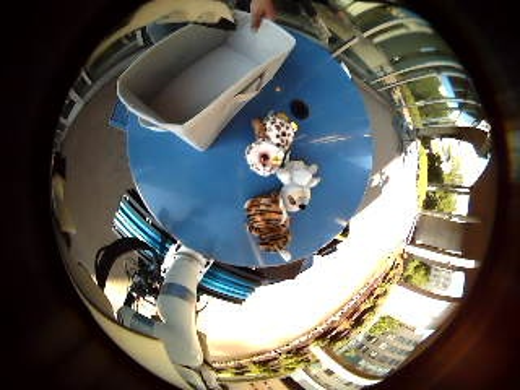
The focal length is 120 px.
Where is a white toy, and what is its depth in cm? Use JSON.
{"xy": [296, 176], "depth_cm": 32.4}
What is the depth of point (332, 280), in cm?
189.1
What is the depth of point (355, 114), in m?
0.519
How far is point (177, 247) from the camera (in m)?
0.292
